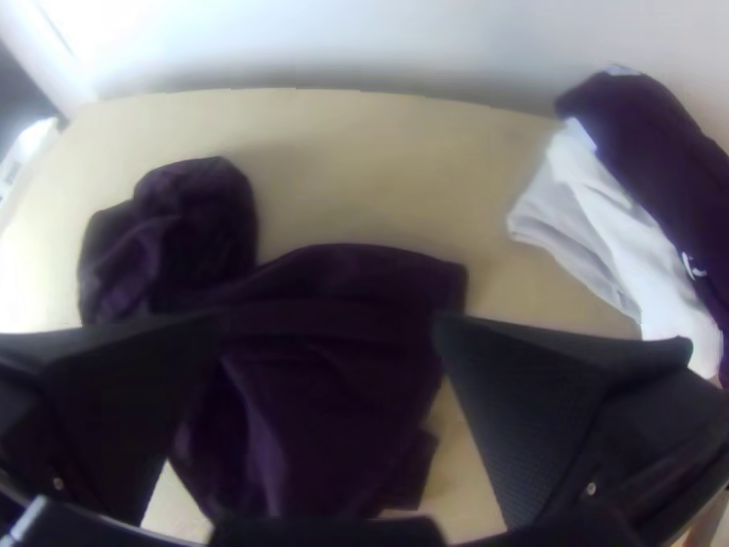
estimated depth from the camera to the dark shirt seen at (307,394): 24.3 cm
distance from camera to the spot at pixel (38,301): 35.0 cm
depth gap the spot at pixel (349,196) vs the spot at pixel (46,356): 30.4 cm
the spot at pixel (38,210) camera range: 43.0 cm
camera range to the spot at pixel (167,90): 77.5 cm
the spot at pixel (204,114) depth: 43.3 cm
